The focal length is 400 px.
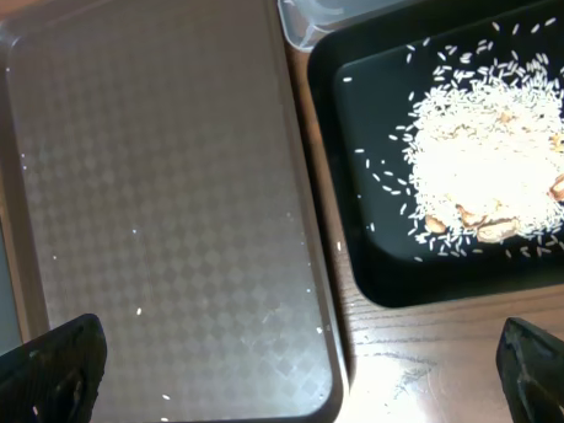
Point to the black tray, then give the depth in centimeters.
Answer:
[374,250], 29.6 centimeters

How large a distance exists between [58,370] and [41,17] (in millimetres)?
409

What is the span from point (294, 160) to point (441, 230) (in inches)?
4.74

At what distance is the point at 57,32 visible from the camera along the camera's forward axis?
0.376m

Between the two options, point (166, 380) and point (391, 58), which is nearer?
point (391, 58)

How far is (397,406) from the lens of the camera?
0.973 feet

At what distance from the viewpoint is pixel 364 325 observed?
301mm

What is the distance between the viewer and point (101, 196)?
369 mm

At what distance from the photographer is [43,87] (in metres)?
0.384

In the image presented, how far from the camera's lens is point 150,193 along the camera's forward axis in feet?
1.159

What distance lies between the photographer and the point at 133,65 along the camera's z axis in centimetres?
35.2

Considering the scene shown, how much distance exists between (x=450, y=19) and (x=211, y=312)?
28.8 centimetres

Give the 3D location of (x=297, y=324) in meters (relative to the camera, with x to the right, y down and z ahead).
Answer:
(0.013, 0.089, 0.316)

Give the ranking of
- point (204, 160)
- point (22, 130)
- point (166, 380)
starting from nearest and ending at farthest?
point (204, 160) < point (166, 380) < point (22, 130)

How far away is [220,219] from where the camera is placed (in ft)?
1.093

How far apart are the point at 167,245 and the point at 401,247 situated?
19.6 centimetres

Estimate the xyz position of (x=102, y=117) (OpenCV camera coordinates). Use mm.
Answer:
(-162, -85, 365)

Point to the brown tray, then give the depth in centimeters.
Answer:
[154, 171], 35.1 centimeters

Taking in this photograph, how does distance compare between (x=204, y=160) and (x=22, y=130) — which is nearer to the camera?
(x=204, y=160)
